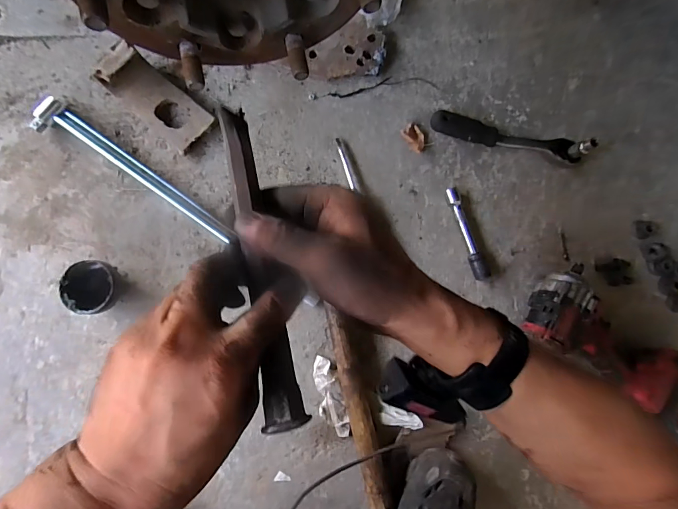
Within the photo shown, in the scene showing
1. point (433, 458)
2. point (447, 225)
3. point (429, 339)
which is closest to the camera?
point (429, 339)

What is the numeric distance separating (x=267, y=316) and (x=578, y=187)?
610mm

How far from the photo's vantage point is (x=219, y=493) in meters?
0.520

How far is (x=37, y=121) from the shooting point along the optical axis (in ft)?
1.724

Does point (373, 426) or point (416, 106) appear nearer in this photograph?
point (373, 426)

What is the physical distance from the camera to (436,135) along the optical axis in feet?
1.983

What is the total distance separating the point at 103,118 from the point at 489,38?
0.629 meters

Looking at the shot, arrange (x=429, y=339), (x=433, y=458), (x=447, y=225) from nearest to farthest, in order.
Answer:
(x=429, y=339), (x=433, y=458), (x=447, y=225)

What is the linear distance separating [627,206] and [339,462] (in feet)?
2.023

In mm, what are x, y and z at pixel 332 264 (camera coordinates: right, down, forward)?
(-4, 5, 205)

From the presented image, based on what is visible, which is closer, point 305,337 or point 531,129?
point 305,337

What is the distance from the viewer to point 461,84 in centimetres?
61.3

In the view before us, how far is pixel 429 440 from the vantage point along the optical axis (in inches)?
21.38

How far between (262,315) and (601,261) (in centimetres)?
61.7

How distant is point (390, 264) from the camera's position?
218 mm

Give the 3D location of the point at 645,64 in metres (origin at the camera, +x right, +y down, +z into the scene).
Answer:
(0.510, -0.316, 0.619)

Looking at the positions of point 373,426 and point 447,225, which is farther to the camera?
point 447,225

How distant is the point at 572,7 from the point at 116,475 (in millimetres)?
864

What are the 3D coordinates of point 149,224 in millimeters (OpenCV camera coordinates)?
(-278, -43, 548)

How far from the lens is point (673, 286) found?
0.594m

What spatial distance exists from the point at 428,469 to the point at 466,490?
56 millimetres

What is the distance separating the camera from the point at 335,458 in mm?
536

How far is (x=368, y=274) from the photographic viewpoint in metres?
0.206
